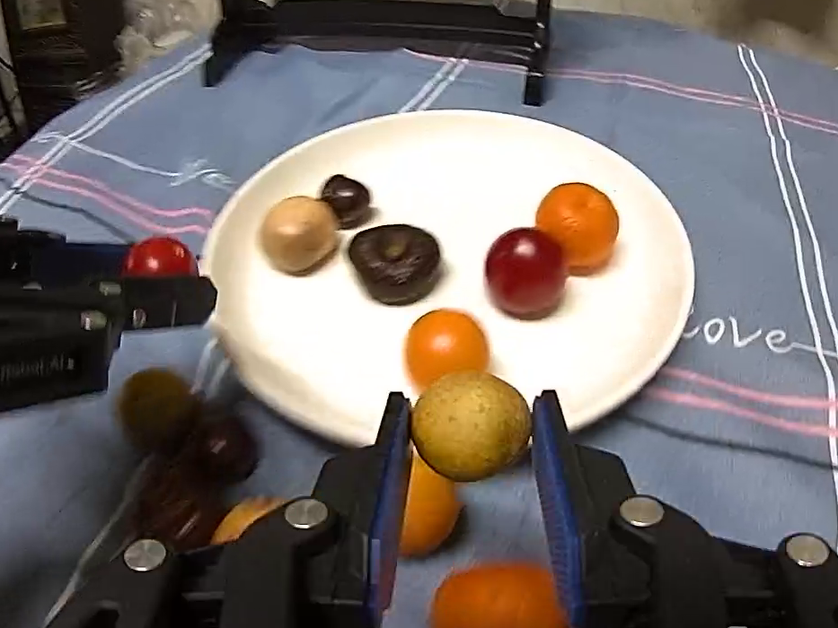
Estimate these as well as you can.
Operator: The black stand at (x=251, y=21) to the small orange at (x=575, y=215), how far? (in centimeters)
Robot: Around 47.3 cm.
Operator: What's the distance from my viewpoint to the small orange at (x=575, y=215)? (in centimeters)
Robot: The depth is 28.0 cm.
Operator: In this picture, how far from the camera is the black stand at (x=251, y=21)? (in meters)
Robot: That's 0.540 m.
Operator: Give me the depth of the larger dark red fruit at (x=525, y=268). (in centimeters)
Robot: The camera is 25.7 cm from the larger dark red fruit at (x=525, y=268).
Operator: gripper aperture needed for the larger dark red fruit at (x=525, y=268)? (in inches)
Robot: It measures about 1.5 in.
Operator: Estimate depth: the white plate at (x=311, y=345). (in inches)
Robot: Roughly 10.2 in.
